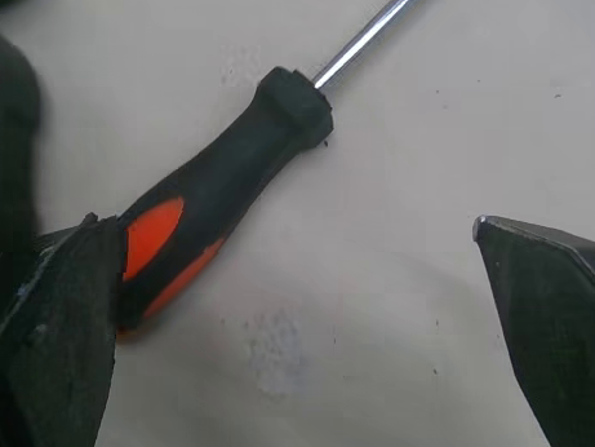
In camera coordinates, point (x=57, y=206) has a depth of 15 centimetres.
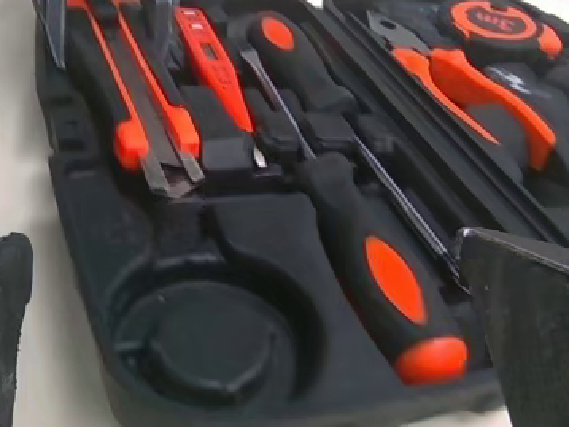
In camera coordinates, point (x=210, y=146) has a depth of 24 centimetres.
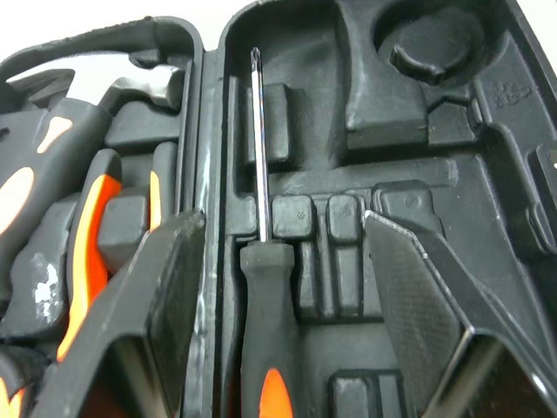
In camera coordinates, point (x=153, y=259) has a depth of 7 centimetres.
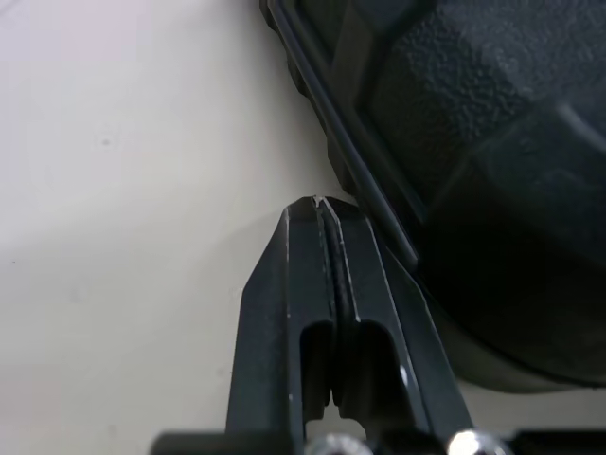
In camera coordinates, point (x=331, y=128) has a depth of 9 centimetres.
